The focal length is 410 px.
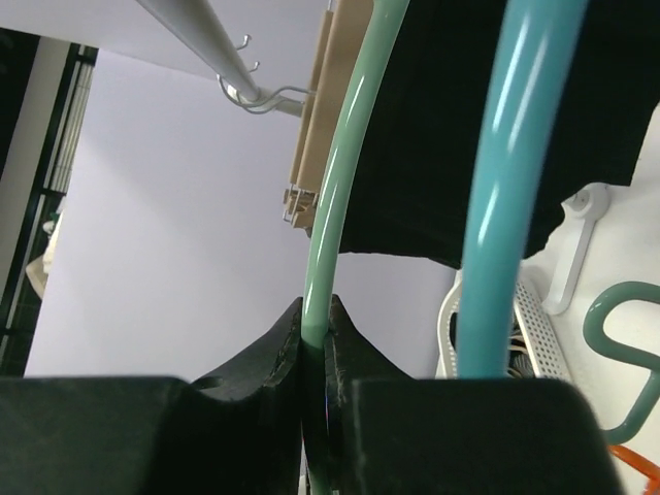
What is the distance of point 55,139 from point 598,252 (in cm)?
315.0

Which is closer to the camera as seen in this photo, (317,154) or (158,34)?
(317,154)

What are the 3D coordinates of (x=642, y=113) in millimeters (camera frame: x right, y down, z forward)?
(245, -108, 318)

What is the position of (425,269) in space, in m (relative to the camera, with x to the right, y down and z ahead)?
(0.234, 0.048, 1.027)

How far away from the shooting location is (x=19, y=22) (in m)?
0.823

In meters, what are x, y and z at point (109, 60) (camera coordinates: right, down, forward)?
(-0.487, -0.417, 0.883)

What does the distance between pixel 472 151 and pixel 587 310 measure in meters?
0.417

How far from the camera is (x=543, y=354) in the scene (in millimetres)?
600

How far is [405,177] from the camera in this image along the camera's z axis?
0.368 metres

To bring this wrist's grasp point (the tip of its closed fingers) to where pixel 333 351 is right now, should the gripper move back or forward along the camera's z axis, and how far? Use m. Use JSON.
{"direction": "back", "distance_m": 0.056}

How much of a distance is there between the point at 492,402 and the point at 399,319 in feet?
3.300

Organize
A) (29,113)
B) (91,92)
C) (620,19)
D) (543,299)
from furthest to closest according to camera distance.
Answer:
(29,113)
(91,92)
(543,299)
(620,19)

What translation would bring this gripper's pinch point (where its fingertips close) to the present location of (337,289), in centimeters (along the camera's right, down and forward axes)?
(1.9, 7.4, 83.5)

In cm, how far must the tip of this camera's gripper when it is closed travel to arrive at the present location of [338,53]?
22.4

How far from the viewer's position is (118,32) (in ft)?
2.589

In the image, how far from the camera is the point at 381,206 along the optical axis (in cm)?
39.5

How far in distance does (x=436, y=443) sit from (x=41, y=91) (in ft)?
11.246

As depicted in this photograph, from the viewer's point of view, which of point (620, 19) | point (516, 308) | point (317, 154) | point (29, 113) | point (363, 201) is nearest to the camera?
point (620, 19)

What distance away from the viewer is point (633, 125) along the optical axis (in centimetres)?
32.2

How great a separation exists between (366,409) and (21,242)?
3345mm

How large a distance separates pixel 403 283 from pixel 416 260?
0.213ft

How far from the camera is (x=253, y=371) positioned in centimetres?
8.0

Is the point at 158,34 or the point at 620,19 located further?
the point at 158,34

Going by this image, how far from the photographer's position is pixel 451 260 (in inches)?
18.53

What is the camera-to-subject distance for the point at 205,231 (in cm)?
92.5

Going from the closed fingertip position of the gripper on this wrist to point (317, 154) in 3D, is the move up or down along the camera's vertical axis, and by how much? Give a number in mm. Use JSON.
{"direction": "up", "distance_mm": 105}

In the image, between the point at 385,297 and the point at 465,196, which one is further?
the point at 385,297
